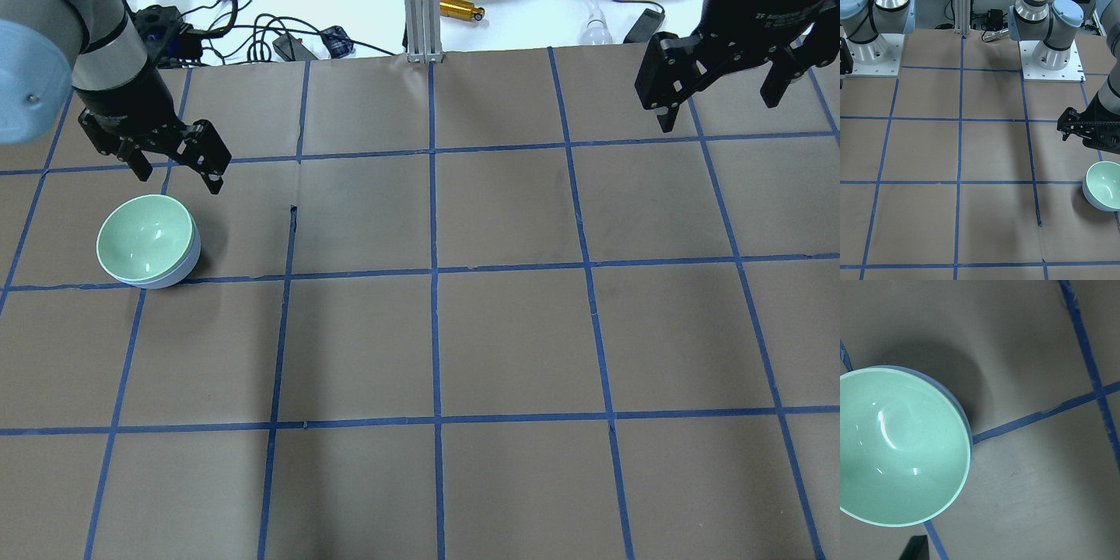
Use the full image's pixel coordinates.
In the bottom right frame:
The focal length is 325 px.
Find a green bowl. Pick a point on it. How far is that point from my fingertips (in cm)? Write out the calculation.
Where the fingertips would meet: pixel (1025, 541), depth ~ 16.0 cm
Green bowl: pixel (887, 445), depth ~ 35.8 cm
Forward = object depth - fingertip depth = 35.8 - 16.0 = 19.8 cm
Right of the fingertips ~ -13.7 cm
Down from the fingertips ~ -3.5 cm
Distance = sqrt(forward**2 + right**2 + down**2) = sqrt(19.8**2 + (-13.7)**2 + (-3.5)**2) = 24.3 cm
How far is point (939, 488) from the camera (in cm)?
33.2
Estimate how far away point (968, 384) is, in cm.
35.3
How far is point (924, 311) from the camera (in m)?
0.34
